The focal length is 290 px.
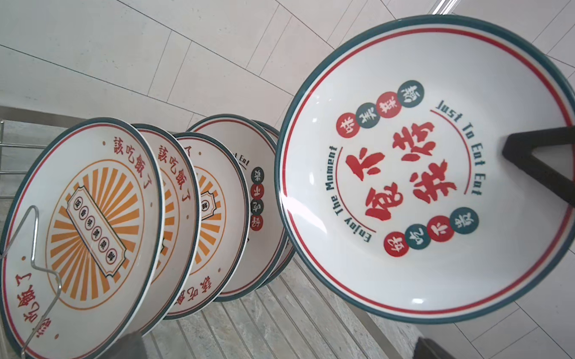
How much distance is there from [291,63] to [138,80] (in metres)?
0.321

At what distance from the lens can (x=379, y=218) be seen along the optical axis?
0.749 feet

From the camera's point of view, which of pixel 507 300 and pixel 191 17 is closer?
pixel 507 300

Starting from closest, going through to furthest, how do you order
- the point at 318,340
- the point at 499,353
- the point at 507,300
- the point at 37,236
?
1. the point at 507,300
2. the point at 37,236
3. the point at 318,340
4. the point at 499,353

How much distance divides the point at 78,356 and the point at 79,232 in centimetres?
8.9

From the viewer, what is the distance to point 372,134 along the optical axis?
228 mm

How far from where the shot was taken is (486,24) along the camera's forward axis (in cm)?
19.0

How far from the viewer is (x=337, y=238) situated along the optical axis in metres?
0.234

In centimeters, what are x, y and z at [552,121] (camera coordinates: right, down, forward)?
(16.9, -3.4, 18.9)

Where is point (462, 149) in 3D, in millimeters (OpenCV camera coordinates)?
(126, -20, 212)

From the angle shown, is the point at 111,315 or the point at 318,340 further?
the point at 318,340

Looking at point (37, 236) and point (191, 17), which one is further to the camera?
point (191, 17)

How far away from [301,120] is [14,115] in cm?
26.9

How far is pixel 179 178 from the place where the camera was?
0.794 feet

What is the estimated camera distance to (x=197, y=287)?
273mm

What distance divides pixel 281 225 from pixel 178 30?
1.289 ft

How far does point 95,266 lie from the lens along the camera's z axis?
0.710 ft

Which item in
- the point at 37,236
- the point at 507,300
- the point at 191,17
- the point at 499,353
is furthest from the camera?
the point at 499,353

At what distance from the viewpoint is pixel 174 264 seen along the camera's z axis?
21.6cm

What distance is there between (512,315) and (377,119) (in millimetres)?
618

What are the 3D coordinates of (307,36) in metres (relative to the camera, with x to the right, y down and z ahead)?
(0.042, -0.290, 0.629)

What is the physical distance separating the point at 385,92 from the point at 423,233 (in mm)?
104

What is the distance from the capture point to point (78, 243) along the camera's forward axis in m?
0.228
